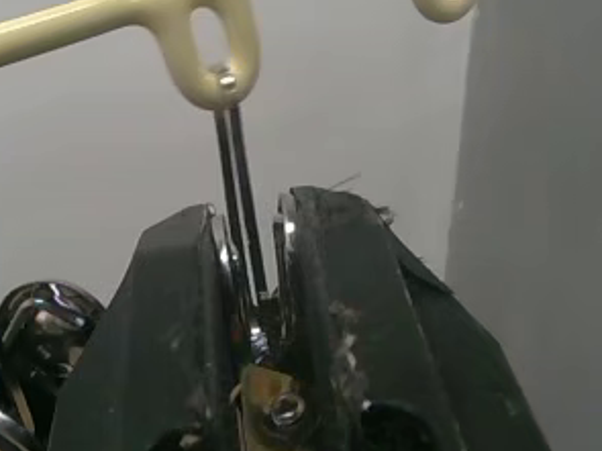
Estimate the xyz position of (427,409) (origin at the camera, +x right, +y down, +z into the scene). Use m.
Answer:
(0.010, 0.014, 0.066)

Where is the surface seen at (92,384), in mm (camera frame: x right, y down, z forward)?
(-19, 14, 72)

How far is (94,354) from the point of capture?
0.08 m

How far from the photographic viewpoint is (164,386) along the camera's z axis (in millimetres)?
69

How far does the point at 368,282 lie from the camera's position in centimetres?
7.8

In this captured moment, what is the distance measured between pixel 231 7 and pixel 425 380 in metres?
0.06

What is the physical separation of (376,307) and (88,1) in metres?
0.05

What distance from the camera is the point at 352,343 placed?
0.07 metres

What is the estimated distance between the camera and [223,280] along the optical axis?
3.54 inches

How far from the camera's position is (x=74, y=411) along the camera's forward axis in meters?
0.07

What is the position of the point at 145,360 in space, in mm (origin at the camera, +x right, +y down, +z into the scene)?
(-14, 12, 72)

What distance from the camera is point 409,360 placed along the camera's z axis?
70mm

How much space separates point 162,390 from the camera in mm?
69

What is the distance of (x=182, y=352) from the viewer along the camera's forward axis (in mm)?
73
